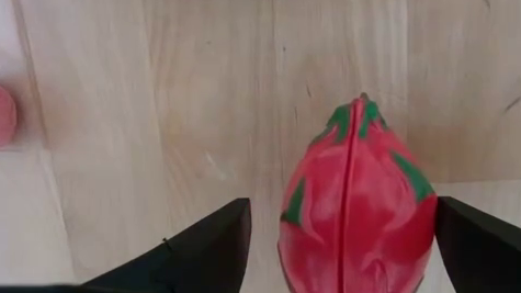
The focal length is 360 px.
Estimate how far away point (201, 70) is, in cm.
12.9
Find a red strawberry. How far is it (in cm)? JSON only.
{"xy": [361, 199], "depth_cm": 9.1}
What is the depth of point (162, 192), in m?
0.140
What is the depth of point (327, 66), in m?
0.126
